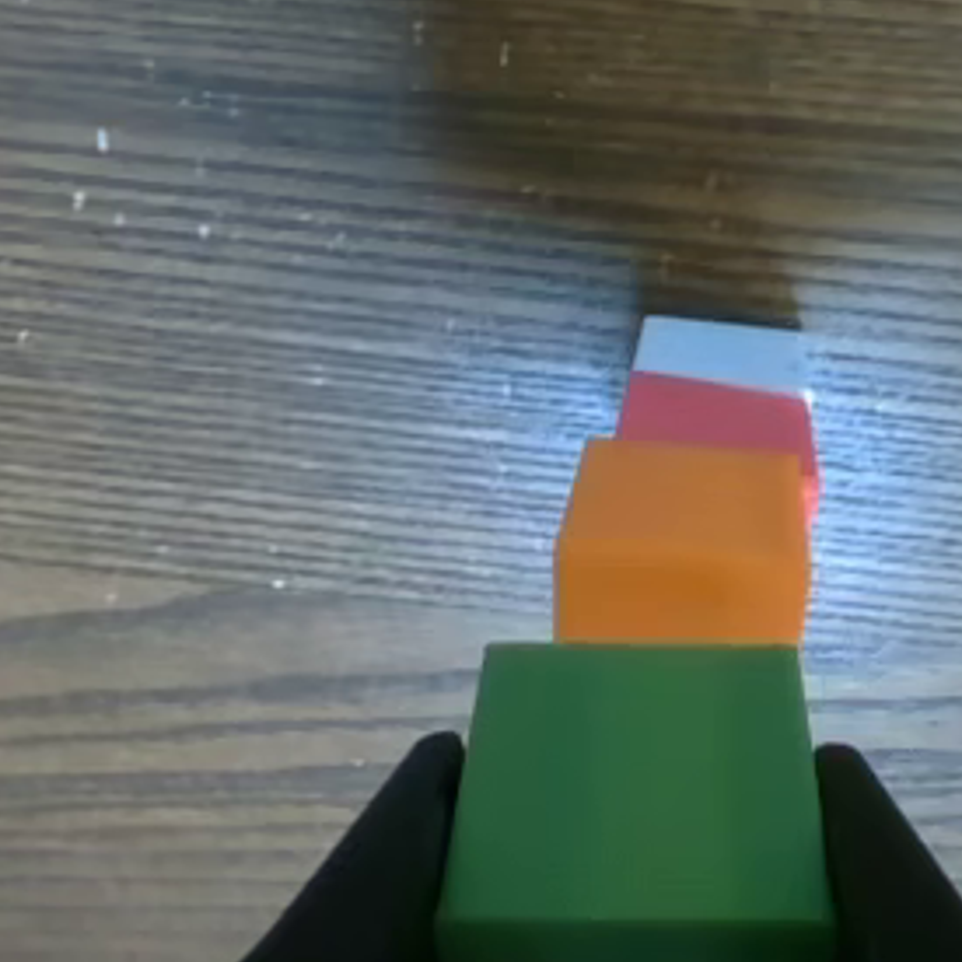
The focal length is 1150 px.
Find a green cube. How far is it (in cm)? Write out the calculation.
Location: (638, 928)
Edges: (449, 857), (823, 857)
Apparent size = 823 − 449 = 374 px
True size ≈ 2.7 cm
Distance from the camera = focal length × true size ÷ apparent size = 1150 × 2.7 ÷ 374 = 8.3 cm
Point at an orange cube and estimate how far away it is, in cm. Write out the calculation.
Location: (683, 557)
Edges: (557, 540), (806, 544)
Apparent size = √((806 − 557)² + (544 − 540)²) = 249 px
True size ≈ 2.7 cm
Distance from the camera = focal length × true size ÷ apparent size = 1150 × 2.7 ÷ 249 = 12.5 cm
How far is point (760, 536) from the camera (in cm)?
12.3
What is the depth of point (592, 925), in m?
0.079
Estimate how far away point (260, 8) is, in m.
0.170
